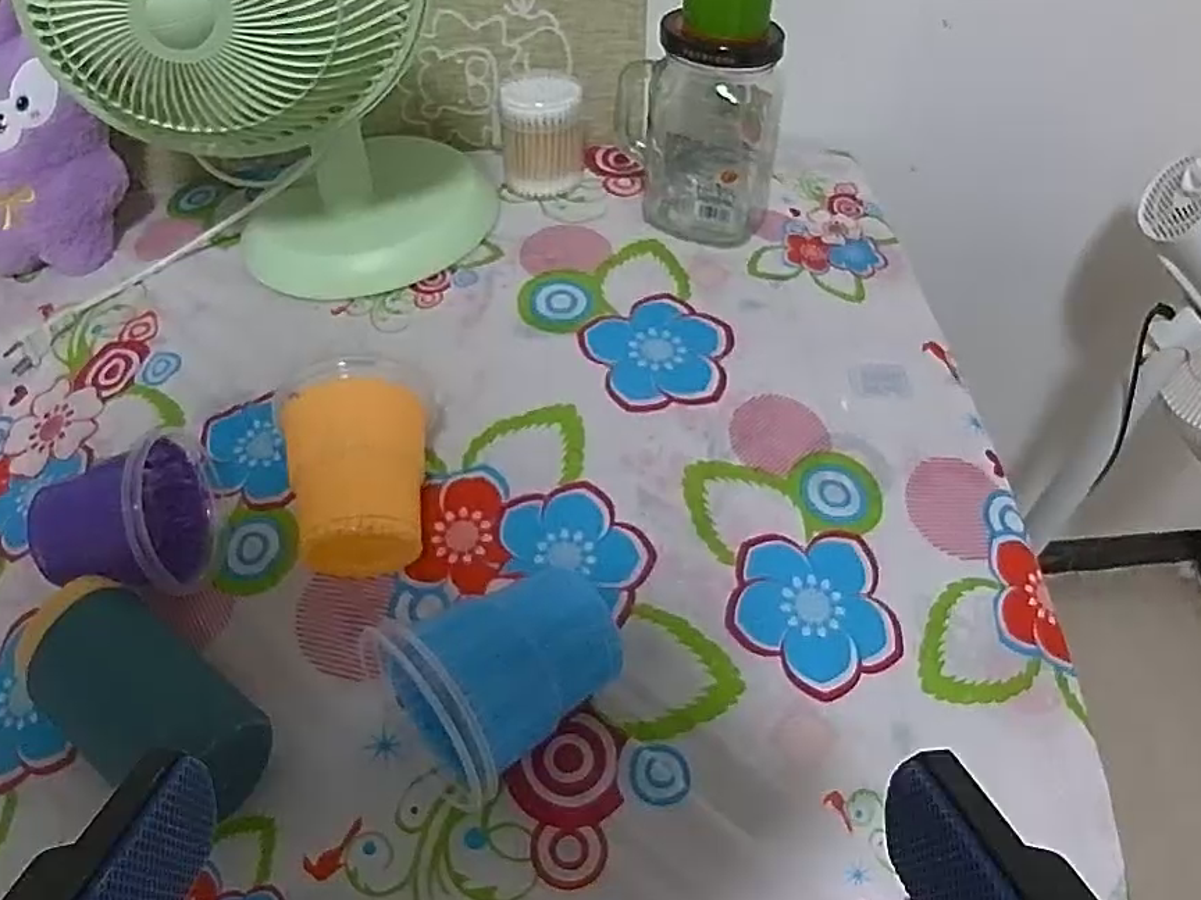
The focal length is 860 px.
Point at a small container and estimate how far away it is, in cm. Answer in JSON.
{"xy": [134, 518], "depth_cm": 33.0}
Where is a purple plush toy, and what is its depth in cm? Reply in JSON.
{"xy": [49, 181], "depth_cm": 48.6}
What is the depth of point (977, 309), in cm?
74.4
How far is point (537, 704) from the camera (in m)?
0.297
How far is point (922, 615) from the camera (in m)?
0.363
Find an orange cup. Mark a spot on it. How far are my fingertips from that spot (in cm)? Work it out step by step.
Where the fingertips would meet: at (555, 754), depth ≈ 12.9 cm
Orange cup: at (349, 418), depth ≈ 35.8 cm
Ahead = object depth − fingertip depth = 35.8 − 12.9 = 22.9 cm
Right of the fingertips ≈ -8.6 cm
Down from the fingertips ≈ -7.9 cm
Straight-line distance = √(ahead² + right² + down²) = √(22.9² + (-8.6)² + (-7.9)²) = 25.7 cm
